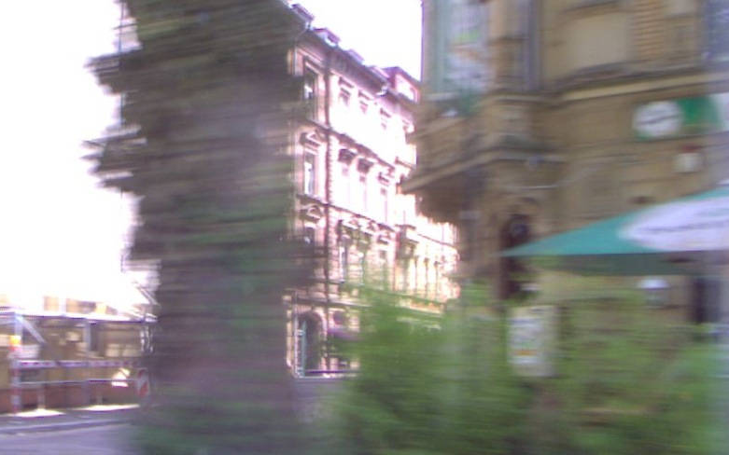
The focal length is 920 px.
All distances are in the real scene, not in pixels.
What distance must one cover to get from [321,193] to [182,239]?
0.64m

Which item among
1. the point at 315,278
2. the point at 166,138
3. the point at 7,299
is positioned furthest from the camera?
the point at 7,299

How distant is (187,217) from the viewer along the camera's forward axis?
3.07 m

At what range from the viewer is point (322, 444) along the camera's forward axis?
310cm

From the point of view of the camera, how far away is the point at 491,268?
16627 mm

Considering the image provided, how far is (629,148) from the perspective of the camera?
14439 mm

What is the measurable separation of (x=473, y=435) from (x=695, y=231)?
3161 millimetres

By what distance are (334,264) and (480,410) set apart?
5.70 meters

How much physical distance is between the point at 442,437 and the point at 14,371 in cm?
1789

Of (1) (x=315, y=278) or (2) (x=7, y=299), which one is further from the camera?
(2) (x=7, y=299)

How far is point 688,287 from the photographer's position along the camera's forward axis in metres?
14.1

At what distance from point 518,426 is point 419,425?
95cm

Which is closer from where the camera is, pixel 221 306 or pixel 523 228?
pixel 221 306

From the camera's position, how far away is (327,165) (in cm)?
353

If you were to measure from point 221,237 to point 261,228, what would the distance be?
137 millimetres

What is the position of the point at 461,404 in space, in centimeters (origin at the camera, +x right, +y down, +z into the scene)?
(90, 160, 888)

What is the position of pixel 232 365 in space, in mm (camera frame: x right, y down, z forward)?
(-428, 432, 2994)

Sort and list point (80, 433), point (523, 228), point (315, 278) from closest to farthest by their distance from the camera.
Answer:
point (315, 278) < point (523, 228) < point (80, 433)

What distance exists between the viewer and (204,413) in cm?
297

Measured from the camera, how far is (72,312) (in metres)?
24.5

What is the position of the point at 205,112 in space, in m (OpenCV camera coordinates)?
(-0.55, -0.38, 3.18)

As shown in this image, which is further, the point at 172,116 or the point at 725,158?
the point at 725,158

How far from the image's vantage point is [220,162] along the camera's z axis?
3.07 metres
